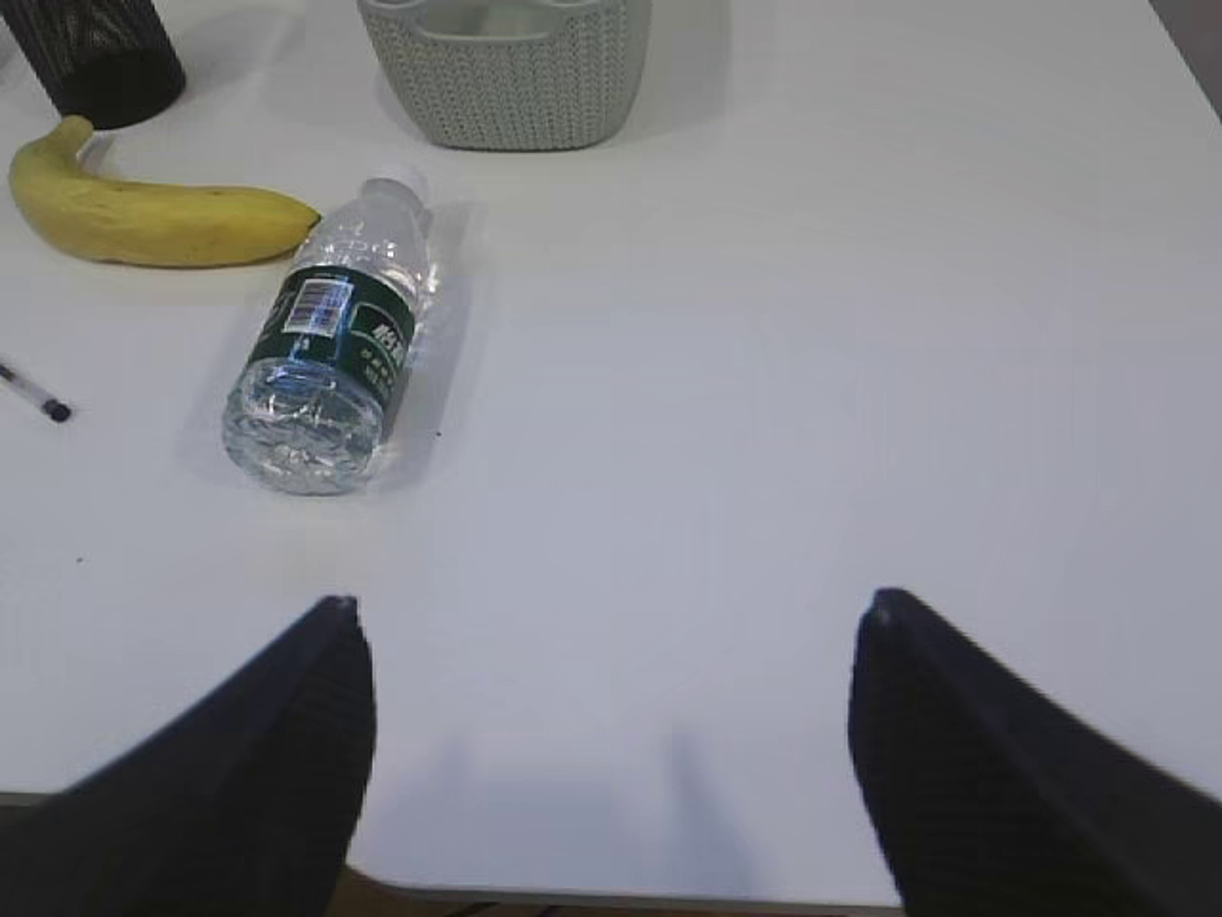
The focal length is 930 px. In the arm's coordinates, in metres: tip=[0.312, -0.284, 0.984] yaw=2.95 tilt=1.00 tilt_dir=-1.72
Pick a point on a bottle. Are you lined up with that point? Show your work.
Bottle: at (338, 335)
Going straight down, the gripper lands at: (640, 863)
Gap right in the image ≈ -0.117 m
Gap up in the image ≈ 0.194 m
Image right, in the arm's axes = (cos(yaw), sin(yaw)) = (cos(2.95), sin(2.95)) = (-0.982, 0.190)
Image up, in the arm's axes = (-sin(yaw), cos(yaw)) = (-0.190, -0.982)
Move = gap right × image right + gap up × image up = -0.117 × (-0.982, 0.190) + 0.194 × (-0.190, -0.982) = (0.078, -0.213) m
Target = tip + move = (0.312, -0.284) + (0.078, -0.213) = (0.390, -0.497) m
Distance to move = √(0.078² + (-0.213)²) = 0.227 m
Lined up (within 0.02 m)? 0.227 ≥ 0.02, so no
